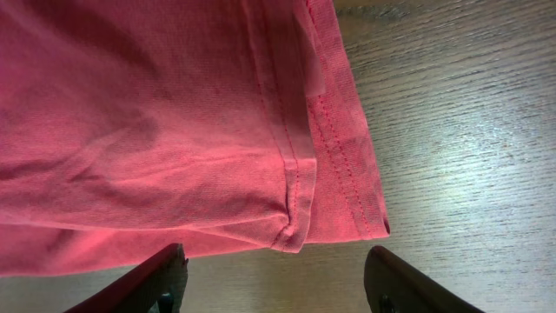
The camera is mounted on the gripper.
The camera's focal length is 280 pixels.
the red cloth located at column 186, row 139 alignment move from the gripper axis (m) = 0.038 to the left, then 0.027 up
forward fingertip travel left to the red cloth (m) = 0.041
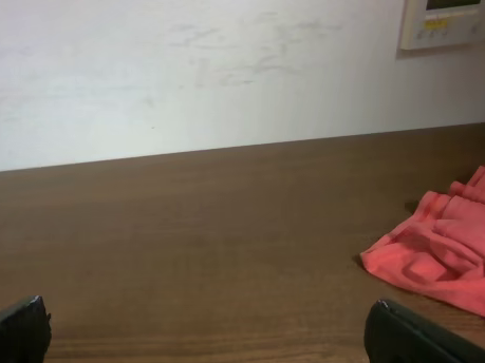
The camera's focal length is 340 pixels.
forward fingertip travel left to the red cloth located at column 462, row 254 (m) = 0.193
